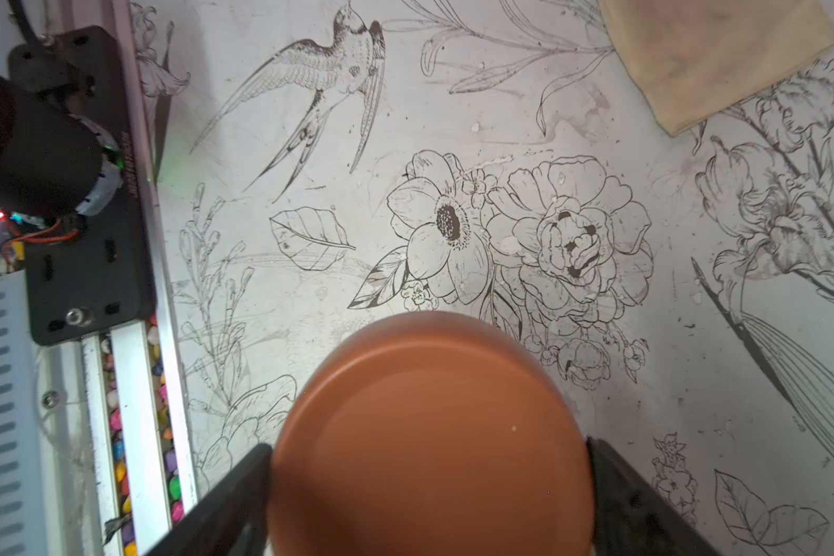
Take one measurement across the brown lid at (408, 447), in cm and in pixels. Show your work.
Physical span: about 7.3 cm
Edge pixels: (275, 448), (584, 447)
Span in pixels = sqrt((584 - 275)^2 + (448 - 447)^2) = 309 px
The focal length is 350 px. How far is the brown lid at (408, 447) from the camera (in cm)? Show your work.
Depth = focal length * physical span / span in pixels = 350 * 7.3 / 309 = 8.3 cm
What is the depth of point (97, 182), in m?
0.22
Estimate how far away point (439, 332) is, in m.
0.08
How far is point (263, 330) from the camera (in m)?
0.23
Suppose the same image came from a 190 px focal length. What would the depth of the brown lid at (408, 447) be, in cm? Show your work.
Depth = focal length * physical span / span in pixels = 190 * 7.3 / 309 = 4.5 cm
